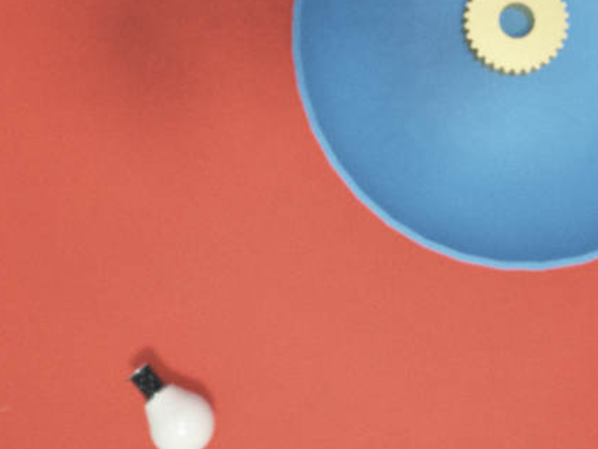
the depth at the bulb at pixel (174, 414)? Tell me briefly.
33.6 cm from the camera.

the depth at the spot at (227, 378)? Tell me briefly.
36.0 cm from the camera.

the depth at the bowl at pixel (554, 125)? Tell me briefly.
35.1 cm from the camera.

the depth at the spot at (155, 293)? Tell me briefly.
36.2 cm from the camera.

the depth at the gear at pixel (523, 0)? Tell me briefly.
34.1 cm from the camera.

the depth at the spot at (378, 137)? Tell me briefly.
34.3 cm from the camera.

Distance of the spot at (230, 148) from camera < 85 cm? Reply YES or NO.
YES

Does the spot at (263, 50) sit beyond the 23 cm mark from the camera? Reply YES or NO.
YES

